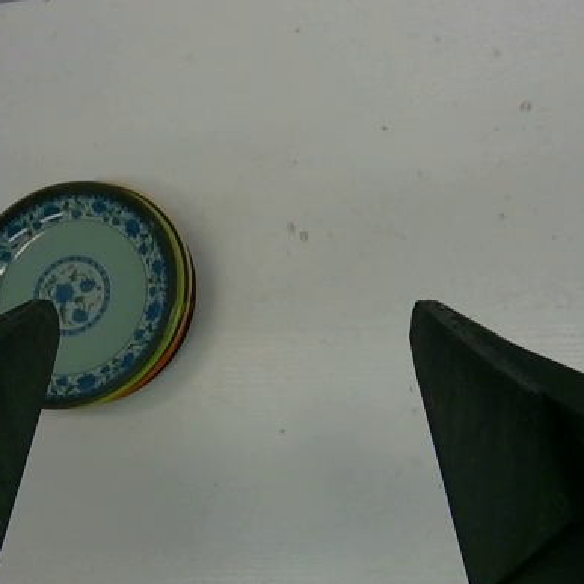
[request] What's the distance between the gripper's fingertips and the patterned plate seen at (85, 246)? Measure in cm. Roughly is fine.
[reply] 27
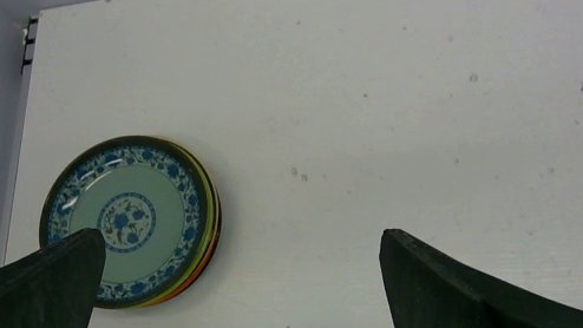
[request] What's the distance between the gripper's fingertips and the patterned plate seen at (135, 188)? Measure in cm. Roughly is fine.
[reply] 28
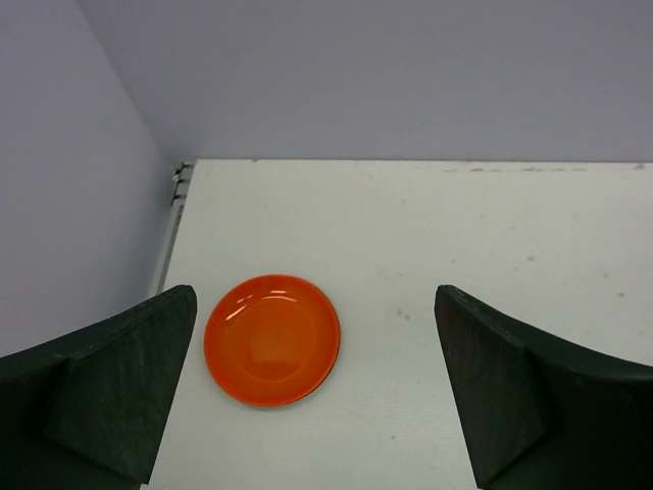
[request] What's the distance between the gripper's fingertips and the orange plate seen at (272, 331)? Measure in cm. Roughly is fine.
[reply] 32
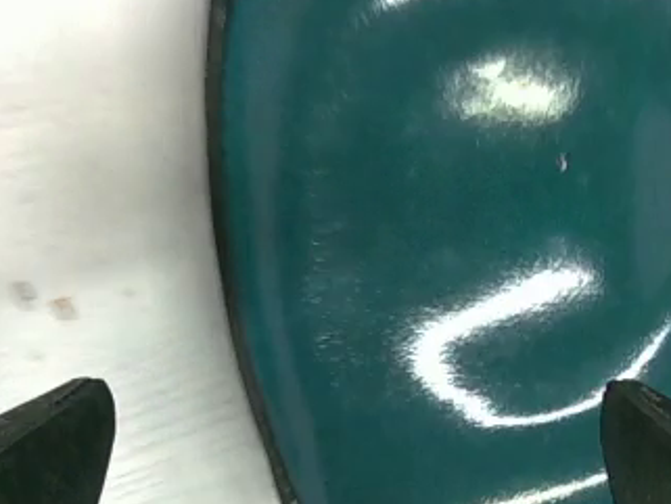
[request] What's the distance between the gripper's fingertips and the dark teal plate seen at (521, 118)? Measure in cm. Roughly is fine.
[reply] 12
